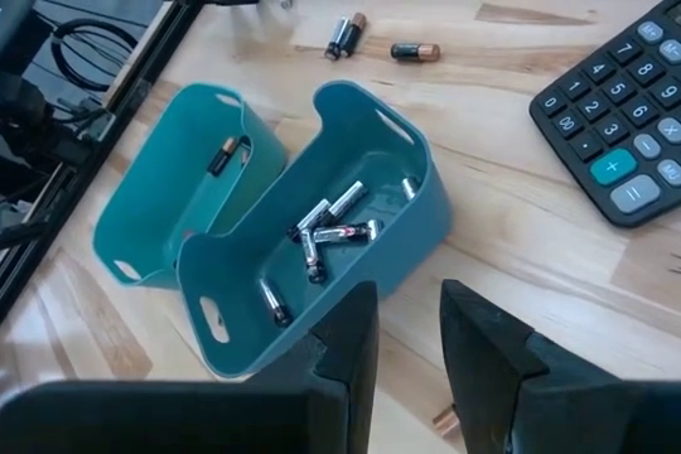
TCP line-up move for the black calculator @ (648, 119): 6.0 inches to the right, then 1.3 inches up
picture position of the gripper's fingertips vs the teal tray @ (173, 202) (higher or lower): lower
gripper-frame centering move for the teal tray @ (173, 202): 9.2 inches to the left, then 3.1 inches down
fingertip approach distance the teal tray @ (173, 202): 14.0 inches
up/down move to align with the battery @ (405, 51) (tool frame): 3.1 inches up
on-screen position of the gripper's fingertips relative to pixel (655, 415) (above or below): above
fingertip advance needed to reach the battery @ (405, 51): 12.6 inches
